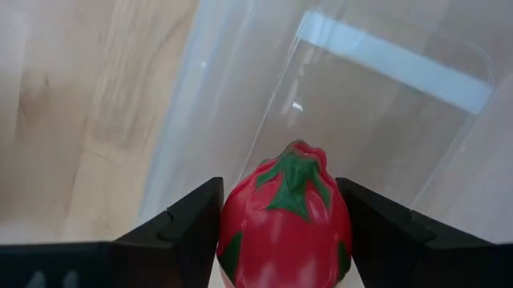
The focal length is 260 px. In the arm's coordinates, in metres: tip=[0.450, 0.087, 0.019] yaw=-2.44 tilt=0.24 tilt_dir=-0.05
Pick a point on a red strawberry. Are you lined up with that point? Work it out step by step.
Red strawberry: at (285, 224)
Where the gripper would land: (282, 191)
Offset right in the picture ≈ 0.005 m
Offset up in the picture ≈ 0.004 m
Picture right, in the arm's axes = (cos(yaw), sin(yaw)) = (cos(-2.44), sin(-2.44)) = (-0.764, -0.645)
Picture up, in the arm's axes = (-sin(yaw), cos(yaw)) = (0.645, -0.764)
Move = offset right * picture right + offset up * picture up = 0.005 * (-0.764, -0.645) + 0.004 * (0.645, -0.764) = (-0.001, -0.006) m
Goal = tip + move = (0.450, 0.087) + (-0.001, -0.006) = (0.449, 0.081) m
Distance to move = sqrt((-0.001)^2 + (-0.006)^2) = 0.006 m
Lined up (within 0.02 m)? 0.006 < 0.02, so yes
